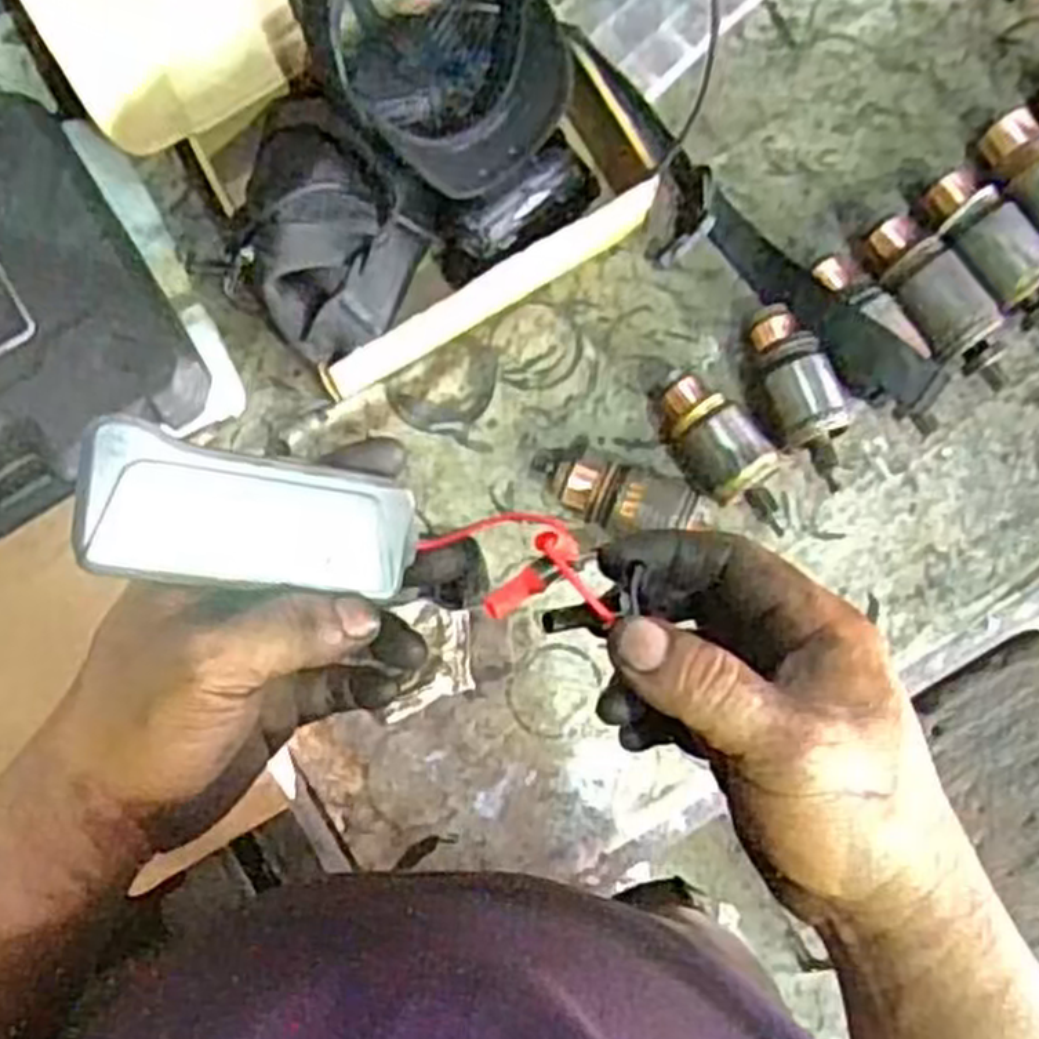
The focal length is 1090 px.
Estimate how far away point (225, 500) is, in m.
0.349
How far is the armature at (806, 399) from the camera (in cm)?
77.7
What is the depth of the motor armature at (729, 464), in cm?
77.3
